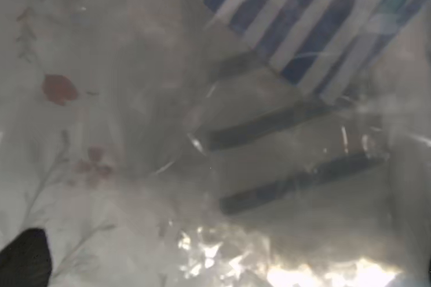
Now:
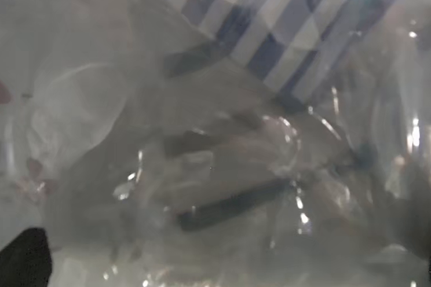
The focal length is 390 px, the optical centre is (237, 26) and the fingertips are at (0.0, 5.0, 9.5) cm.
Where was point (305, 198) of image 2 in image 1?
[333, 189]
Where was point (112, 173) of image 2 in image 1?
[162, 162]
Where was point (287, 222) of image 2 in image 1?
[315, 209]
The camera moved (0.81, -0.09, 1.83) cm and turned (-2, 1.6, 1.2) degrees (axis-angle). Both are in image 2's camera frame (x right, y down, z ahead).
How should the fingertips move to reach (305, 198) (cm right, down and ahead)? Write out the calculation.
Same point in image 1: (333, 189)
Lens distortion: small
Corrected for the turn = (333, 189) rotated by (2, -1.6, -1.2) degrees = (323, 170)
Parallax in y = 170 − 198 = -28 px
Pixels from centre = 170 − 26 = 144 px
Depth = (focal length × move down − pixels from centre × move ahead) ÷ parallax = (390 × (-0.09) − 144 × 1.83) ÷ (-28) = (-35.1 − 263.52) ÷ (-28) = -298.62 ÷ (-28) = 10.7 cm
Right of the camera ≈ 1.9 cm
Down from the camera ≈ 4.4 cm
From the fingertips = (right, down, depth) − fingertips = (1.9, 4.4, 10.7) − (0.0, 5.0, 9.5) = (1.9, -0.6, 1.2) cm
Between the fingers? maybe
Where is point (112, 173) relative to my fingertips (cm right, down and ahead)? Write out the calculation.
Same point in image 1: (162, 162)
Lens distortion: small
Corrected for the turn = (162, 162) rotated by (2, -1.6, -1.2) degrees = (154, 149)
Parallax in x = 154 − 112 = 42 px
Pixels from centre = 154 − 237 = -83 px
Depth = (focal length × move right − pixels from centre × move ahead) ÷ parallax = (390 × 0.81 − (-83) × 1.83) ÷ 42 = (315.9 − (-151.89)) ÷ 42 = 467.79 ÷ 42 = 11.1 cm
Right of the camera ≈ -3.6 cm
Down from the camera ≈ 3.9 cm
From the fingertips = (right, down, depth) − fingertips = (-3.6, 3.9, 11.1) − (0.0, 5.0, 9.5) = (-3.6, -1.1, 1.6) cm
Between the fingers? no
